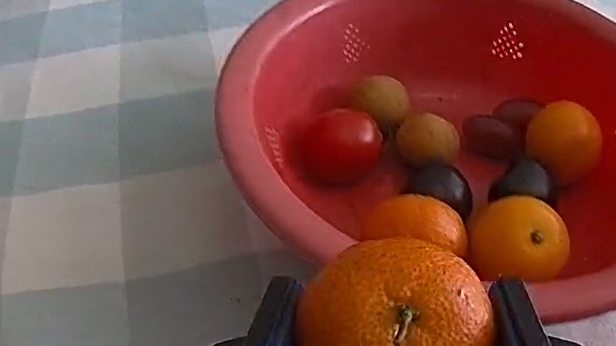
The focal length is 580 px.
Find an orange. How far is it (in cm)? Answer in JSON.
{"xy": [394, 331], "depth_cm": 9.6}
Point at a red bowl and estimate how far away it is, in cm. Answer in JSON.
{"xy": [472, 43], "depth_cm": 27.7}
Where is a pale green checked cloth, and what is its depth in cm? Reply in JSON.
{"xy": [45, 225], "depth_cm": 20.9}
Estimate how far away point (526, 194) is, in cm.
22.2
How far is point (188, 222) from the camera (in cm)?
22.0
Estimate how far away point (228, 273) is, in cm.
20.6
